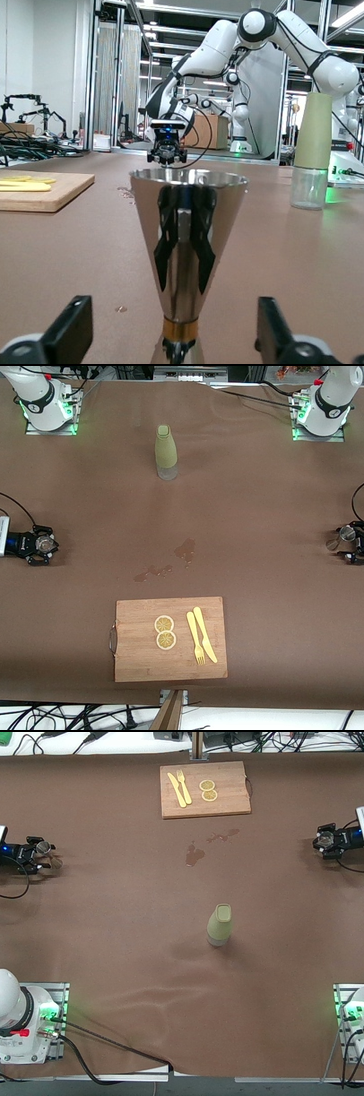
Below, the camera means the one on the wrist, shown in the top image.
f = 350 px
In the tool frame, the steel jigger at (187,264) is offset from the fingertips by 0.007 metres to the right, 0.035 metres up and 0.039 metres back.
